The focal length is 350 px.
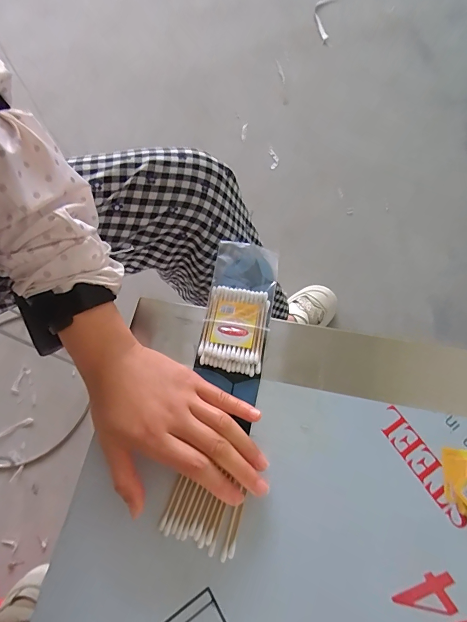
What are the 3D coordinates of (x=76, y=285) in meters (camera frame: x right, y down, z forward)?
(-0.119, -0.019, 0.265)

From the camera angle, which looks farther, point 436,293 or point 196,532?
point 436,293

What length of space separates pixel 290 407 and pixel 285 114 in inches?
40.40

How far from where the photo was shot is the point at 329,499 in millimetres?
273

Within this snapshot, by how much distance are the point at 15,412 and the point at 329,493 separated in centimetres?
75.4

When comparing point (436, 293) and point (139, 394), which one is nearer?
point (139, 394)

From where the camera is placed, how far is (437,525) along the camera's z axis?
260 millimetres

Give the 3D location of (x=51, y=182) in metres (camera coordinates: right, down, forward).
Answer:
(-0.134, -0.095, 0.257)

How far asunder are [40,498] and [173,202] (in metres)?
0.68

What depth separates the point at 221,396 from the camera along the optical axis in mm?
287

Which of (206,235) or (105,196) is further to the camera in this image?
(206,235)

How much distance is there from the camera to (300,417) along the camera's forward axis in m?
0.30

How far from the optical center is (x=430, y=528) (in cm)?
26.0

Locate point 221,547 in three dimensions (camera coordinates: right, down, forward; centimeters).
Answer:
(-0.9, 17.9, 26.3)

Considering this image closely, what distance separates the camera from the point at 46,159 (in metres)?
0.26

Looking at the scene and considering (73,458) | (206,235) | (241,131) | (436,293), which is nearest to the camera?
(206,235)

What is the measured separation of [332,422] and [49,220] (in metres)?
0.27

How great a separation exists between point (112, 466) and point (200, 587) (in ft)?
0.36

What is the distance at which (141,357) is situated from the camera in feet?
0.98

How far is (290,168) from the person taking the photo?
1041 mm

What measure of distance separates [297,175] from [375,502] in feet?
3.02

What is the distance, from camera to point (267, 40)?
118.5cm

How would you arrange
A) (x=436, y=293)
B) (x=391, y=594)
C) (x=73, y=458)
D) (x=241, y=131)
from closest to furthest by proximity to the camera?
1. (x=391, y=594)
2. (x=73, y=458)
3. (x=436, y=293)
4. (x=241, y=131)
